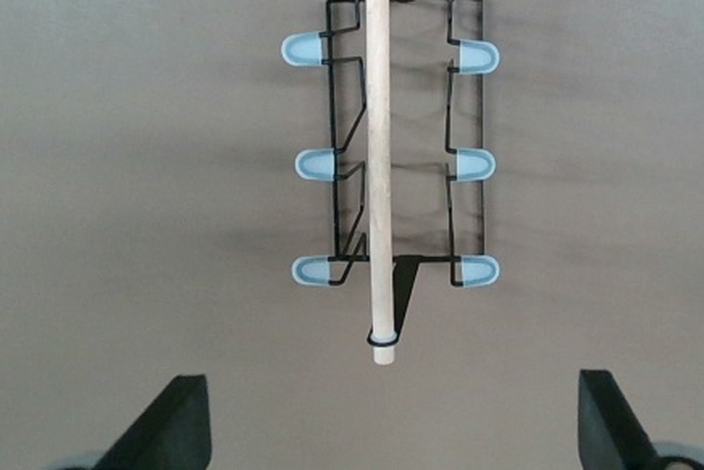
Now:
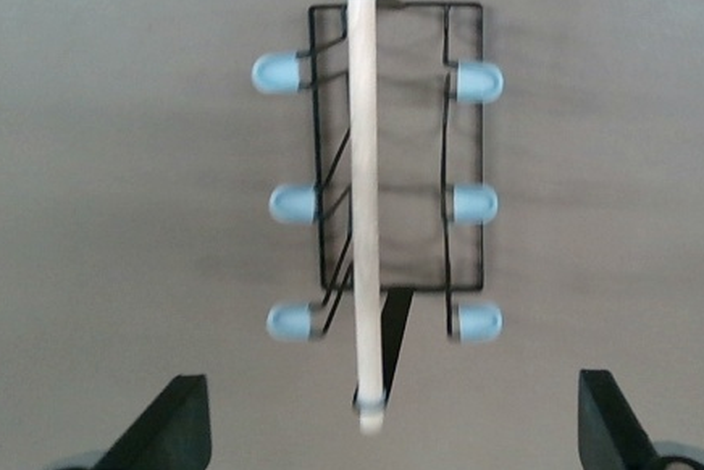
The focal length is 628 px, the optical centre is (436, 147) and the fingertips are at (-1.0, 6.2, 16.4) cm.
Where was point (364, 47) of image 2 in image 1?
[379, 23]
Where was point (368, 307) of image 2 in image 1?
[382, 250]
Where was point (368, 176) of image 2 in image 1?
[383, 136]
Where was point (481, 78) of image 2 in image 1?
[481, 53]
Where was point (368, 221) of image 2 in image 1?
[382, 175]
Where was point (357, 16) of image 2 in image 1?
out of view
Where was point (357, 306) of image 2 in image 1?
[371, 252]
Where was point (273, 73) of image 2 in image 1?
[300, 49]
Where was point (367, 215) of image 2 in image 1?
[381, 170]
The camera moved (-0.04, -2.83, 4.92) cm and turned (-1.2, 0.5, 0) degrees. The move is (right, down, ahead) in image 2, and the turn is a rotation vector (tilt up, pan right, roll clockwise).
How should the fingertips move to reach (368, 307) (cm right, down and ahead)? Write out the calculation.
Same point in image 1: (382, 250)
Lens distortion: small
Corrected for the turn = (382, 250) rotated by (1.2, -0.5, 0) degrees = (377, 237)
Disparity in y = 237 - 307 = -70 px
Pixels from centre = 237 - 147 = 90 px
Depth = (focal length * move down - pixels from centre * move ahead) / disparity = (628 * (-2.83) - 90 * 4.92) / (-70) = (-1777.24 - 442.8) / (-70) = -2220.04 / (-70) = 31.7 cm
Right of the camera = (x - centre x) * depth / focal length = (368 - 436) * 31.7 / 628 = -3.4 cm
Down from the camera = (y - centre y) * depth / focal length = (307 - 147) * 31.7 / 628 = 8.1 cm
Offset = (right, down, depth) - fingertips = (-3.4, 8.1, 31.7) - (-1.0, 6.2, 16.4) = (-2.4, 1.9, 15.3) cm
Would the fingertips close on that exact spot? no
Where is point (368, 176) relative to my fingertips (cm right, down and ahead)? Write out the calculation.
Same point in image 1: (383, 136)
Lens distortion: small
Corrected for the turn = (383, 136) rotated by (1.2, -0.5, 0) degrees = (377, 123)
Disparity in y = 123 - 176 = -53 px
Pixels from centre = 123 - 147 = -24 px
Depth = (focal length * move down - pixels from centre * move ahead) / disparity = (628 * (-2.83) - (-24) * 4.92) / (-53) = (-1777.24 - (-118.08)) / (-53) = -1659.16 / (-53) = 31.3 cm
Right of the camera = (x - centre x) * depth / focal length = (368 - 436) * 31.3 / 628 = -3.4 cm
Down from the camera = (y - centre y) * depth / focal length = (176 - 147) * 31.3 / 628 = 1.4 cm
Offset = (right, down, depth) - fingertips = (-3.4, 1.4, 31.3) - (-1.0, 6.2, 16.4) = (-2.4, -4.8, 14.9) cm
Would the fingertips close on that exact spot? no
